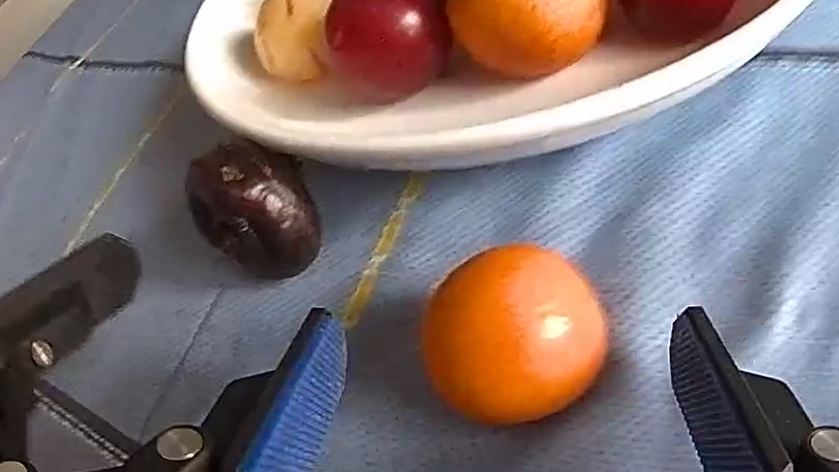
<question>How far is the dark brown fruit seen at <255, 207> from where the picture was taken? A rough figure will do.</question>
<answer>16 centimeters</answer>
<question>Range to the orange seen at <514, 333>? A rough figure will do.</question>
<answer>11 centimeters</answer>
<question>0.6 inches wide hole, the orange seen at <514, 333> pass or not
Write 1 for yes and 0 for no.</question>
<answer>0</answer>
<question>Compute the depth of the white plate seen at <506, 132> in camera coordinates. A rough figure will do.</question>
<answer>14 centimeters</answer>
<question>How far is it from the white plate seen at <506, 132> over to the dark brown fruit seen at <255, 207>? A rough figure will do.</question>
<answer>7 centimeters</answer>
